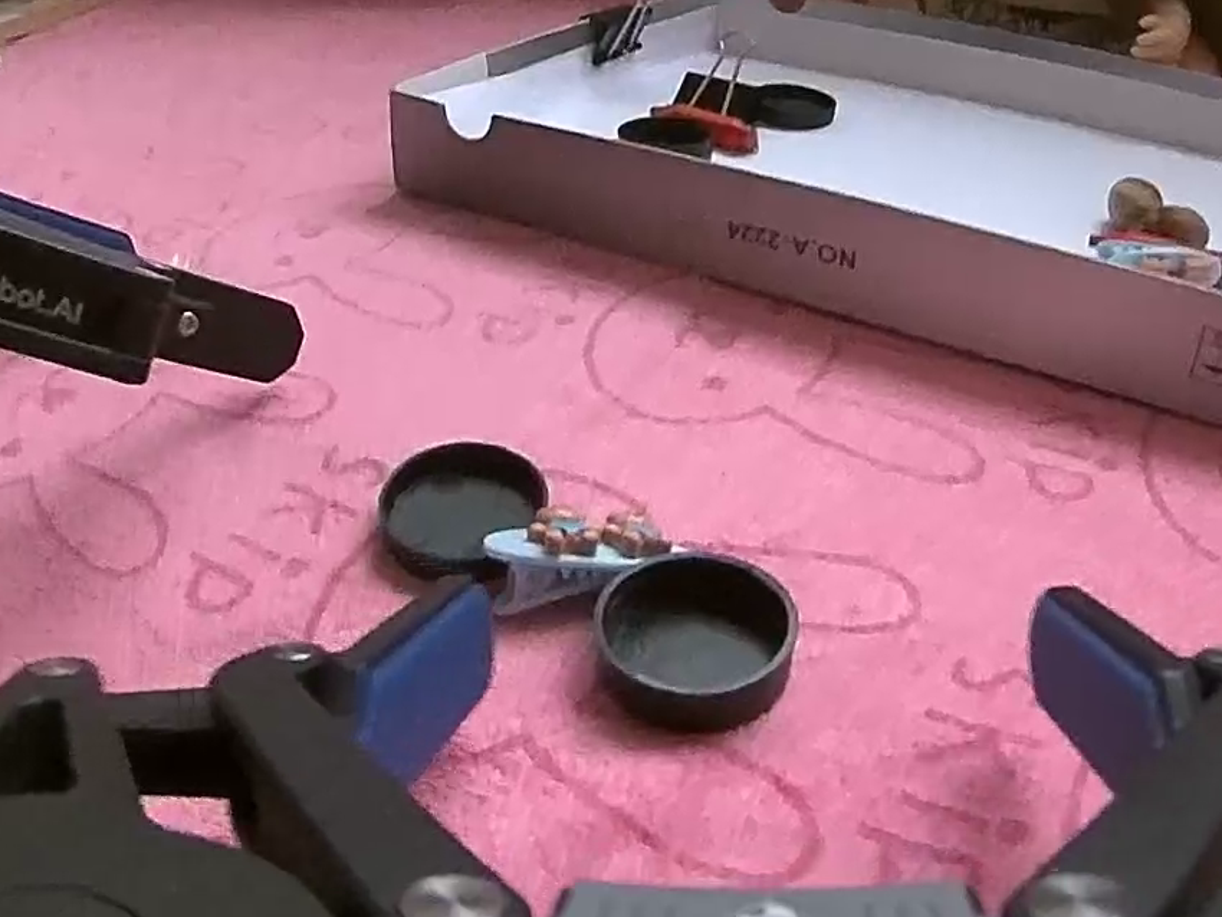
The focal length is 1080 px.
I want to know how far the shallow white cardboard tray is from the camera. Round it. I'd say 0.26 m.
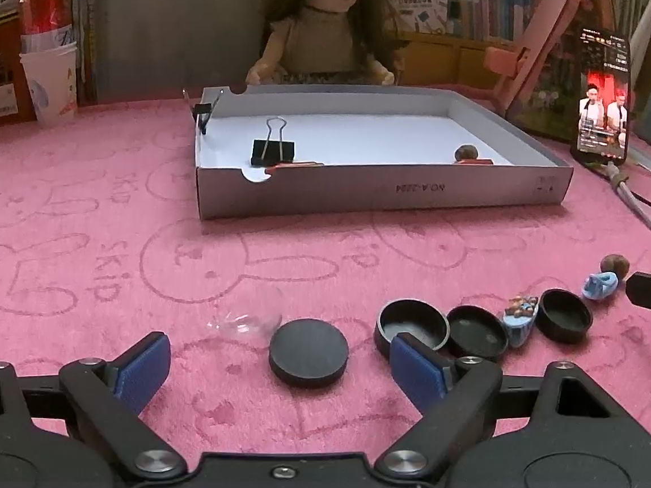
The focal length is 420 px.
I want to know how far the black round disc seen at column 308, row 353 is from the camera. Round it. I'd say 0.17 m.
